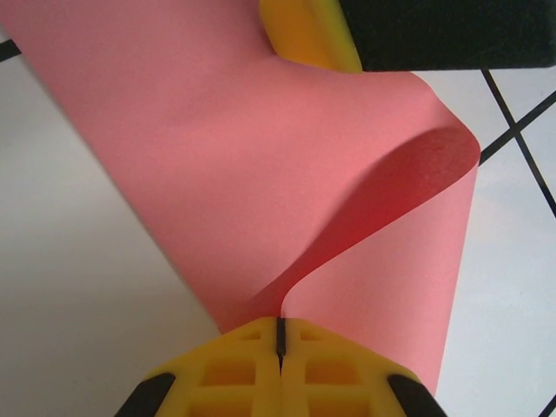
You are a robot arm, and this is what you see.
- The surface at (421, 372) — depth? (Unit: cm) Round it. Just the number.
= 11
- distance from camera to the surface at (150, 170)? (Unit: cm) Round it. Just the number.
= 9
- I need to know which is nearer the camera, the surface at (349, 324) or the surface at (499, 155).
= surface at (349, 324)
